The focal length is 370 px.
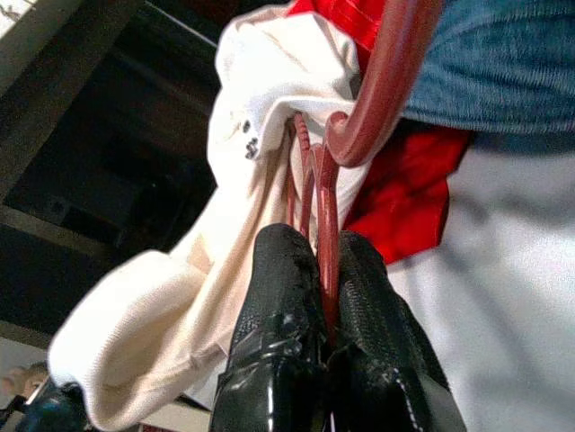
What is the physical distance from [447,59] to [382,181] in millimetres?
102

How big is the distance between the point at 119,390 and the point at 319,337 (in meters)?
0.174

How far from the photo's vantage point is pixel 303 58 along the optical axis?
0.221m

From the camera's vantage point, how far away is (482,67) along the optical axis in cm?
12.9

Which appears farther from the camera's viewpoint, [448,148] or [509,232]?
[448,148]

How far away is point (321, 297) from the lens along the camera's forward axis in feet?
0.231

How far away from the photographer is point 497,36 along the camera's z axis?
0.125 meters

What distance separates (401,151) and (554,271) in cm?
11.8

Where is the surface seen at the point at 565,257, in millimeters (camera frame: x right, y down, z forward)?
(95, 16, 124)

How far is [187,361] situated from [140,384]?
2.6 cm

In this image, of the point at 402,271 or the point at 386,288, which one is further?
the point at 402,271

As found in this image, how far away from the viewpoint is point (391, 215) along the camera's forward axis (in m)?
0.217

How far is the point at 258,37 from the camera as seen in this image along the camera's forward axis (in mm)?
244

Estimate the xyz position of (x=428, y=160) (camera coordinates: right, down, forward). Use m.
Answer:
(0.081, -0.030, 0.210)

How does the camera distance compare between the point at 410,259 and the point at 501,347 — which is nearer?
the point at 501,347

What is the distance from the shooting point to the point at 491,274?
0.147 m

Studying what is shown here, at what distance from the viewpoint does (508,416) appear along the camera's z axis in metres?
0.119
